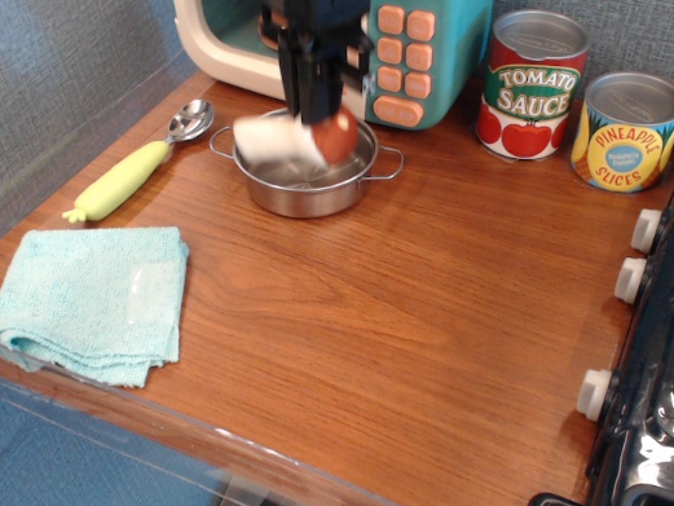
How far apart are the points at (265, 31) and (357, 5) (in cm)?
6.9
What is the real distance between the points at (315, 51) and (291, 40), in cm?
2.3
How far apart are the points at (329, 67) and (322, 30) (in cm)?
2.3
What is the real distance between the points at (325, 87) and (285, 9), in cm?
5.2
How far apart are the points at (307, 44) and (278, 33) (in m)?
0.03
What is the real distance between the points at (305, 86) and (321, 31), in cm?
3.8
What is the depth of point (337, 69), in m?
0.47
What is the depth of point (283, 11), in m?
0.47
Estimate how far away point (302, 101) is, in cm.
50.8
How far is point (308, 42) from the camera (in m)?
0.48
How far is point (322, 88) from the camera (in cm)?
47.7
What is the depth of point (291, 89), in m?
0.50
